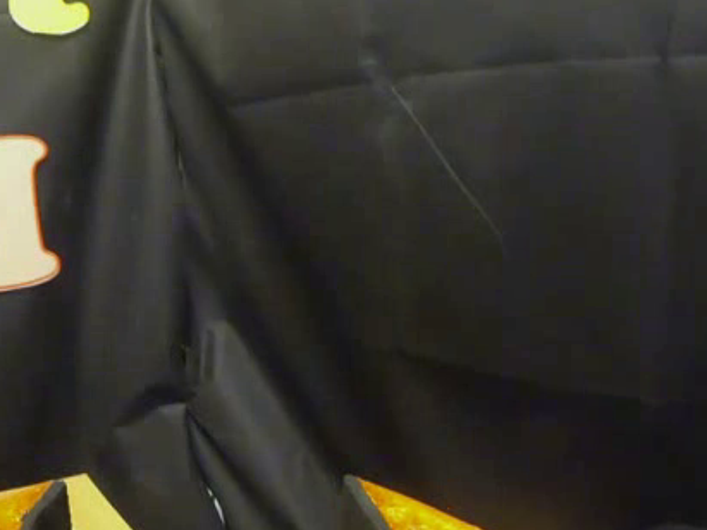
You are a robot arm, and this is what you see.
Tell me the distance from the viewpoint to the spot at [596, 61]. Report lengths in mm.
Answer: Looks like 442 mm.
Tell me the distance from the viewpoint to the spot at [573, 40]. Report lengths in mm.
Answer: Looks like 450 mm.
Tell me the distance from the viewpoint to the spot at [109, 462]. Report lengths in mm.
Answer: Looks like 947 mm.
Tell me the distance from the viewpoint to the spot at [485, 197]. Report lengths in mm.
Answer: Looks like 551 mm.
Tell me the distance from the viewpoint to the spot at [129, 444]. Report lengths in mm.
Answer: Looks like 949 mm.
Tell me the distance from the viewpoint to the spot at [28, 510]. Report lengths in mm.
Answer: Looks like 109 mm.
